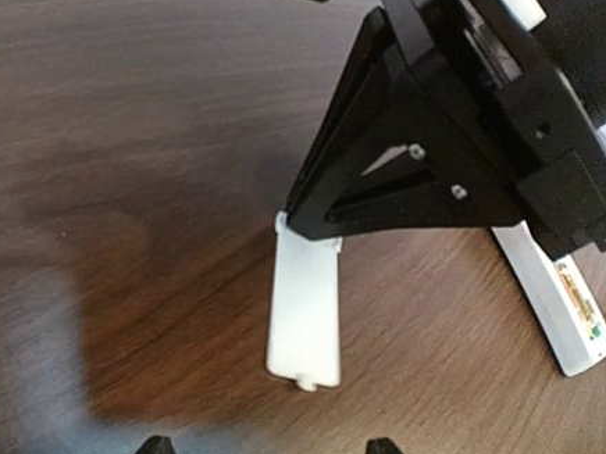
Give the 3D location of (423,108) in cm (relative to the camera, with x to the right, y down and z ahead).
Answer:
(2.9, -2.8, 10.7)

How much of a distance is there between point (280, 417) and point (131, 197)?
8.5cm

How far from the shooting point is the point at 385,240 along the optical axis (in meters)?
0.196

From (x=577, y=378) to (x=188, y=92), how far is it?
239 millimetres

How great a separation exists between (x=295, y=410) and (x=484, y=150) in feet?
0.296

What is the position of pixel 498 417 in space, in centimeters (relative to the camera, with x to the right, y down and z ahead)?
(8.0, 7.7, 16.9)

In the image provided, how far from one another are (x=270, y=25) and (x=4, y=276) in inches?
8.45

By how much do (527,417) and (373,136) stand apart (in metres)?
0.144

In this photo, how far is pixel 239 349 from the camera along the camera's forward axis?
0.136 meters

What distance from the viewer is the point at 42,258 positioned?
0.120 metres

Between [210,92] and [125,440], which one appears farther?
[210,92]

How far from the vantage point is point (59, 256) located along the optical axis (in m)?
0.124

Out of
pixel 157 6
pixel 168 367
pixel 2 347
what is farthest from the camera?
pixel 157 6

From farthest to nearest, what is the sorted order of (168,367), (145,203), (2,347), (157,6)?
(157,6), (145,203), (168,367), (2,347)

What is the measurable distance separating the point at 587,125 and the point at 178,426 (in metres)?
0.118

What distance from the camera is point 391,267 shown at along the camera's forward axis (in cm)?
18.8

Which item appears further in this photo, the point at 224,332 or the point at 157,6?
the point at 157,6

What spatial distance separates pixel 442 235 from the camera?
219 millimetres

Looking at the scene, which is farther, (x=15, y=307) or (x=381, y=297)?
(x=381, y=297)

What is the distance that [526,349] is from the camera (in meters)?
0.202

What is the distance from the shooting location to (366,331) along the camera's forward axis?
0.163m

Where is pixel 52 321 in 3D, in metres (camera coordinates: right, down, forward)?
(-0.067, 0.026, 0.112)

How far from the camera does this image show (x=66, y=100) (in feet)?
0.517
